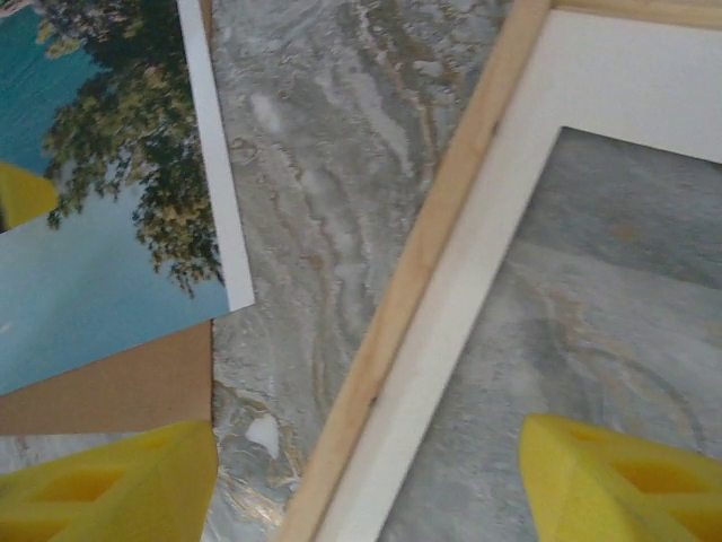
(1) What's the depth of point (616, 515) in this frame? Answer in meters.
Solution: About 0.060m from the camera.
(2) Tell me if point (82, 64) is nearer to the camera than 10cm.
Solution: no
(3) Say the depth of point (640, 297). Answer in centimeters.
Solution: Around 17.2cm.
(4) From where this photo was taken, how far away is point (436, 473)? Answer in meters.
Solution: Somewhere near 0.189m.
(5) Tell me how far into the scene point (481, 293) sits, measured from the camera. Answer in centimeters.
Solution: Depth: 19.5cm.
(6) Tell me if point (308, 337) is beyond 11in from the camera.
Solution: no
